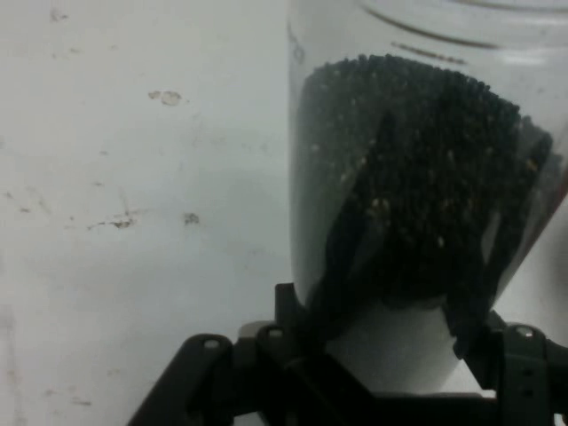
**Out of the spot at <82, 168> and the spot at <88, 321>, which one is the farther away?
A. the spot at <82, 168>
B. the spot at <88, 321>**
A

**The spot at <540, 259>: more than 420 mm from the lens or not?
A. Yes
B. No**
B

**Range to the spot at <132, 258>?
A. 2023 mm
B. 268 mm
C. 526 mm
D. 1032 mm**
B

